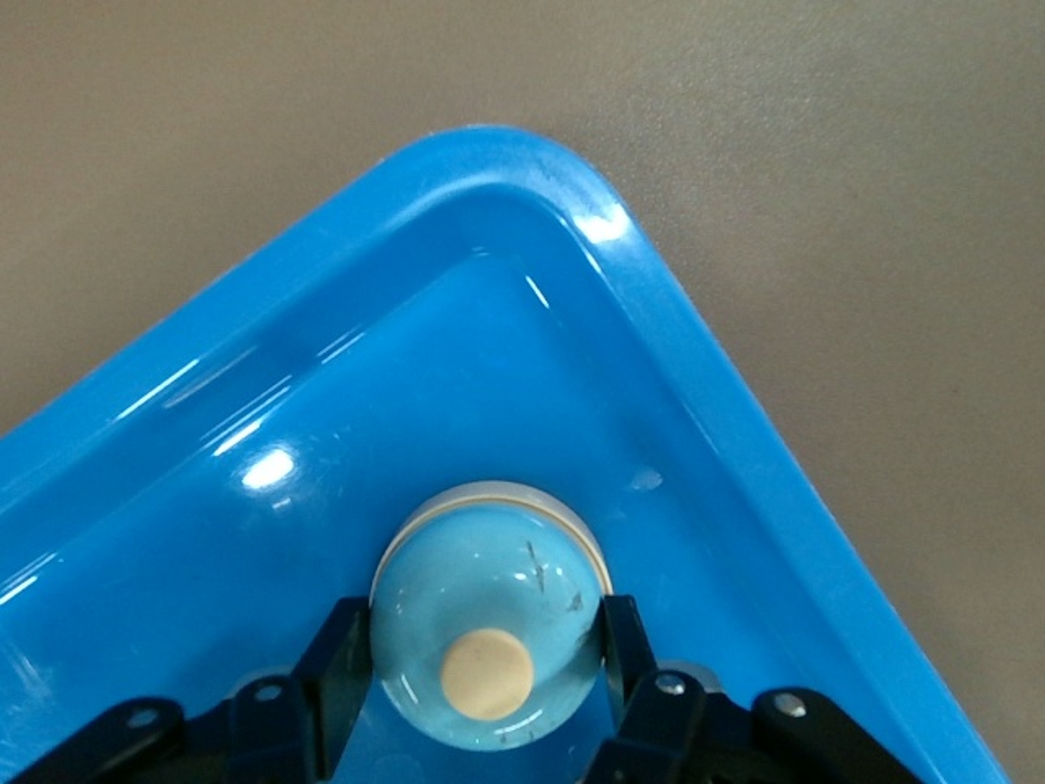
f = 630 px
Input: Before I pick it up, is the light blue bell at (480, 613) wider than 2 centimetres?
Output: yes
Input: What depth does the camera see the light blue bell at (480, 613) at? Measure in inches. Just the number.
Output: 5.2
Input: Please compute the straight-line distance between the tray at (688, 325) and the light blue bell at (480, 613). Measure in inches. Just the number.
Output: 3.0
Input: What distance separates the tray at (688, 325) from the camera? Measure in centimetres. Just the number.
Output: 14.0
